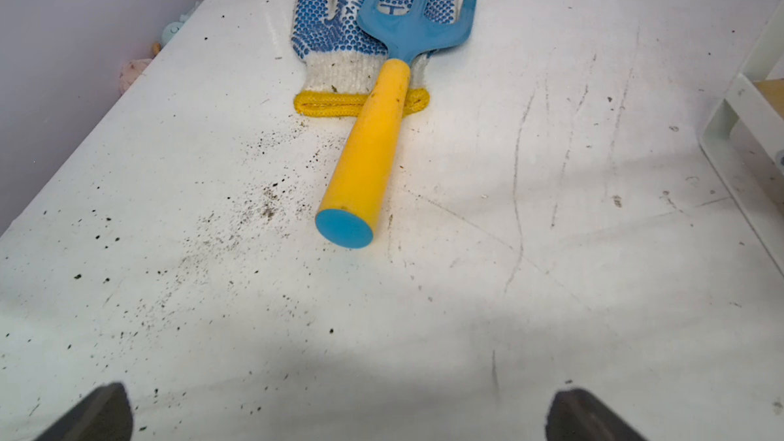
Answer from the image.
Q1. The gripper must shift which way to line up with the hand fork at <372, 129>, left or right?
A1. Right.

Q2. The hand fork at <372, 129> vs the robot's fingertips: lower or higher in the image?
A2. Higher.

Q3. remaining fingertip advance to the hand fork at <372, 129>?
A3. Approx. 12.8 centimeters.

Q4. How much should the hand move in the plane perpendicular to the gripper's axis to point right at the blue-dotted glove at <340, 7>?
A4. Left: 0.4 centimeters and up: 4.0 centimeters.

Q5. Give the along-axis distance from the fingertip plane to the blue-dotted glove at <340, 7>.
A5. Approx. 25.6 centimeters.

